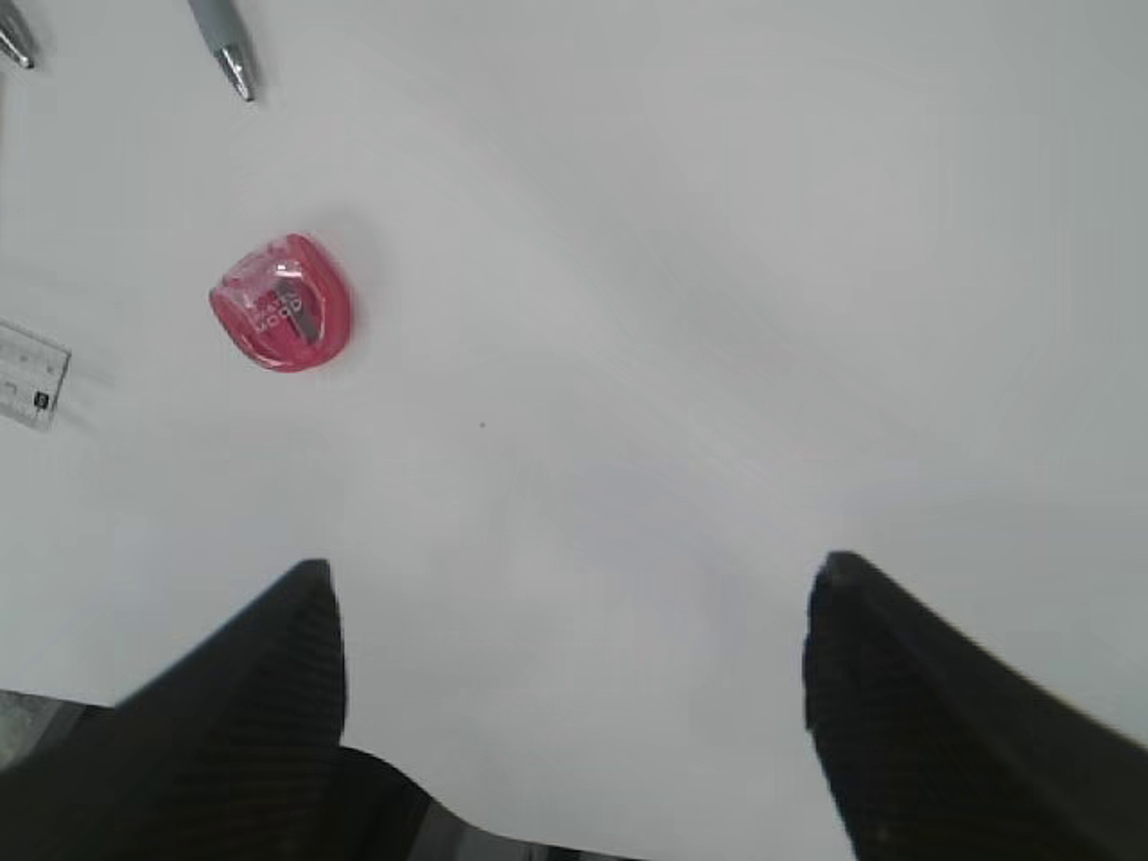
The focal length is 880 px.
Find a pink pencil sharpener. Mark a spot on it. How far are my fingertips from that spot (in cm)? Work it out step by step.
Where the fingertips would meet: pixel (569, 582), depth ≈ 12.1 cm
Pink pencil sharpener: pixel (280, 304), depth ≈ 27.9 cm
Ahead = object depth − fingertip depth = 27.9 − 12.1 = 15.8 cm
Right of the fingertips ≈ -9.3 cm
Down from the fingertips ≈ -5.5 cm
Distance = √(ahead² + right² + down²) = √(15.8² + (-9.3)² + (-5.5)²) = 19.1 cm
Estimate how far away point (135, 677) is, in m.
0.320
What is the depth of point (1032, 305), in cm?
28.0
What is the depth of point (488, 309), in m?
0.292
